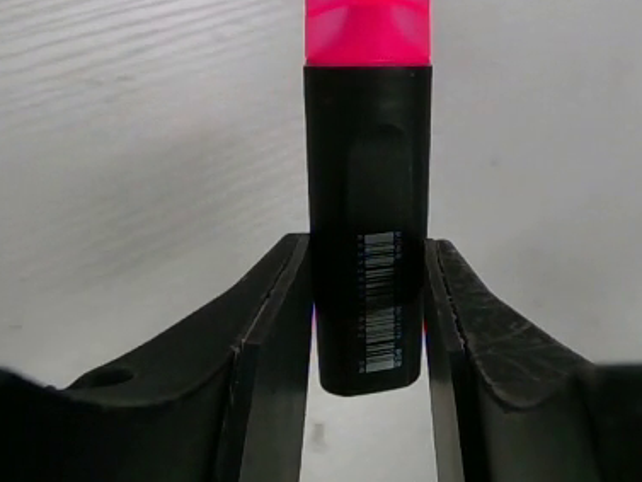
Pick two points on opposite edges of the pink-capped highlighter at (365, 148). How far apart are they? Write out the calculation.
Actual size ≈ 2.5 cm
Endpoints: (307, 148), (428, 148)
Size in the image = 428 - 307 = 121 px
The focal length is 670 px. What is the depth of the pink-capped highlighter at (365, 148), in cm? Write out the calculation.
Distance from the camera = focal length × actual size / size in the image = 670 × 2.5 / 121 = 13.8 cm
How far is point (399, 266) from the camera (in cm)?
14.2
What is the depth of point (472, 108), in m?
0.28
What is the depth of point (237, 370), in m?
0.08
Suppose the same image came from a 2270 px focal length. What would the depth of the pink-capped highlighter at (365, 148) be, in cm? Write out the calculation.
Distance from the camera = focal length × actual size / size in the image = 2270 × 2.5 / 121 = 46.9 cm
